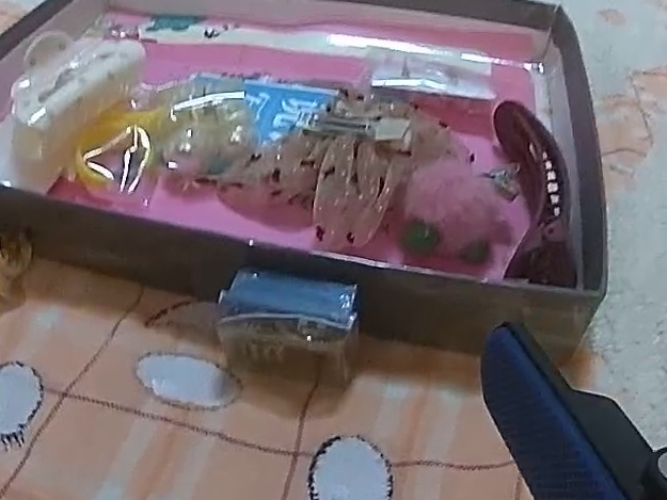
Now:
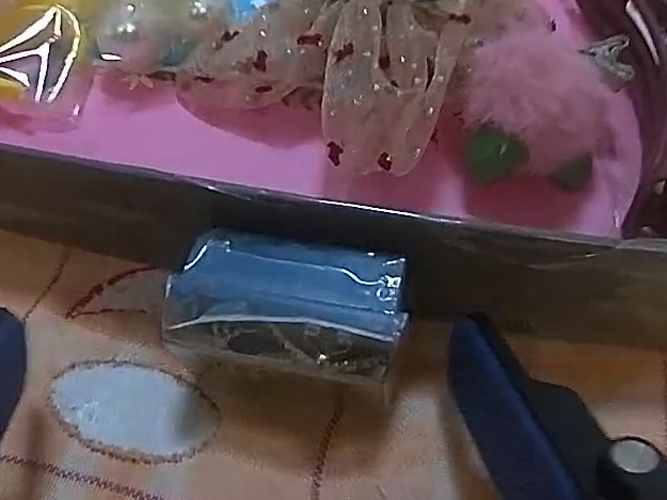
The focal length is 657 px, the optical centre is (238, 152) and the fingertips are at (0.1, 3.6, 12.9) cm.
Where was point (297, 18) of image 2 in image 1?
[300, 149]
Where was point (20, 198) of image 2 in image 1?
[109, 248]
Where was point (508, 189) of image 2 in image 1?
[432, 261]
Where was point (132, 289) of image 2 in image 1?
[187, 312]
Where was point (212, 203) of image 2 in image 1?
[243, 250]
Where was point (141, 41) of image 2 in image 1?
[194, 156]
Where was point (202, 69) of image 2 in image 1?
[235, 178]
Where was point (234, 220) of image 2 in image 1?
[258, 261]
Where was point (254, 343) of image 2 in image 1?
[268, 330]
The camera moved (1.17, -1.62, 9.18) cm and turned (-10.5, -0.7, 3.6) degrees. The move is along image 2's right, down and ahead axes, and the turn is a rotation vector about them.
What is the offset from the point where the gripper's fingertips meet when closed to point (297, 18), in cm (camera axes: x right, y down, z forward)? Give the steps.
Same point in image 1: (300, 149)
Lens distortion: small
With the camera's turn undone = (300, 149) rotated by (10.5, 0.7, -3.6) degrees = (305, 23)
Disparity in x = 305 − 297 = 8 px, too small to triangulate
Depth by eye ≈ 17.2 cm
Right of the camera = (x − centre x) × depth ÷ focal length = (297 − 238) × 17.2 ÷ 657 = 1.5 cm
Down from the camera = (y − centre y) × depth ÷ focal length = (18 − 152) × 17.2 ÷ 657 = -3.5 cm
From the fingertips = (right, down, depth) − fingertips = (1.5, -3.5, 17.2) − (0.1, 3.6, 12.9) = (1.4, -7.1, 4.3) cm
Between the fingers? no
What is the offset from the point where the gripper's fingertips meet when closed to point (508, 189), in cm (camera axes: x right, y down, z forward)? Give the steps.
Same point in image 1: (432, 261)
Lens distortion: noticeable, but triangulation still works here
With the camera's turn undone = (432, 261) rotated by (10.5, 0.7, -3.6) degrees = (441, 127)
Disparity in x = 441 − 508 = -67 px
Pixels from centre = 441 − 238 = 203 px
Depth = (focal length × move right − pixels from centre × move ahead) ÷ disparity = (657 × 1.17 − 203 × 9.18) ÷ (-67) = (768.69 − 1863.54) ÷ (-67) = -1094.85 ÷ (-67) = 16.3 cm
Right of the camera ≈ 7.1 cm
Down from the camera ≈ 1.0 cm
From the fingertips = (right, down, depth) − fingertips = (7.1, 1.0, 16.3) − (0.1, 3.6, 12.9) = (7.0, -2.6, 3.4) cm
Between the fingers? no
